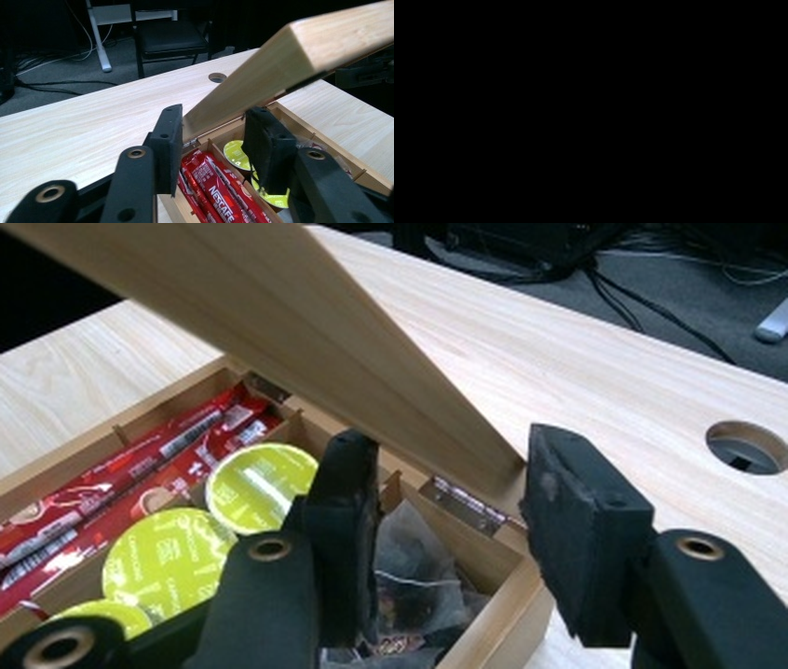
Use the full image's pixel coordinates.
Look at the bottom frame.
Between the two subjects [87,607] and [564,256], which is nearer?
[87,607]

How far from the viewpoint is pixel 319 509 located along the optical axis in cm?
7.3

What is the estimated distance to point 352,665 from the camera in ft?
0.609

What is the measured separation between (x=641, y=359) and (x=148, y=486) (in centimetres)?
36.0

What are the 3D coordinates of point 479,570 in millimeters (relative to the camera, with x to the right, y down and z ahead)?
(38, 54, 221)

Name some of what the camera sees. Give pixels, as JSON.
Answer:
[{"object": "brass hinge", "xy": [464, 502]}]

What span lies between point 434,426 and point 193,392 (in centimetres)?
24.7

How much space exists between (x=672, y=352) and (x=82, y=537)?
0.417m

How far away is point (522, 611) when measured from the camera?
18.1 centimetres

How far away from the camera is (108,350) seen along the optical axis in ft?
1.536

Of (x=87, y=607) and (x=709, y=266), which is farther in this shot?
(x=709, y=266)

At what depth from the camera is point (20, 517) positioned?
0.745 ft

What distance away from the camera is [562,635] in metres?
0.249

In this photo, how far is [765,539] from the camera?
0.277 metres

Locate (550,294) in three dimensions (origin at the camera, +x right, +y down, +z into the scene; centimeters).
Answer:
(52.7, -51.1, 167.5)

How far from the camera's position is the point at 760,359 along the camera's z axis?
136.5 cm

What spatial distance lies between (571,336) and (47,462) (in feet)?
1.245

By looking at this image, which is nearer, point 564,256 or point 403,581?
point 403,581
